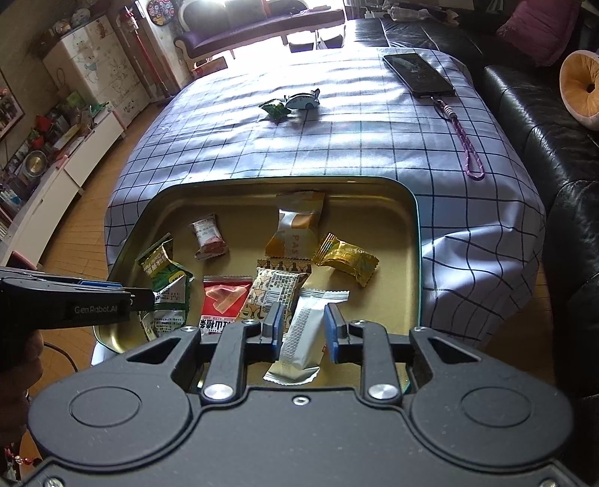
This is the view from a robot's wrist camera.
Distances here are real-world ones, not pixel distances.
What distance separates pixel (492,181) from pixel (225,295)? 315 mm
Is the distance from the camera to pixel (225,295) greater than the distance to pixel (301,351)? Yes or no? Yes
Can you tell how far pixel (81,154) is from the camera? 1647 mm
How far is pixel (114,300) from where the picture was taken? 138 mm
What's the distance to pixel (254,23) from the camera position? 2102 mm
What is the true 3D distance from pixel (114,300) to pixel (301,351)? 126 mm
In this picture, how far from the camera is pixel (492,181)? 267 mm
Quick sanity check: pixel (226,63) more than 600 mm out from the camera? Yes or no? Yes
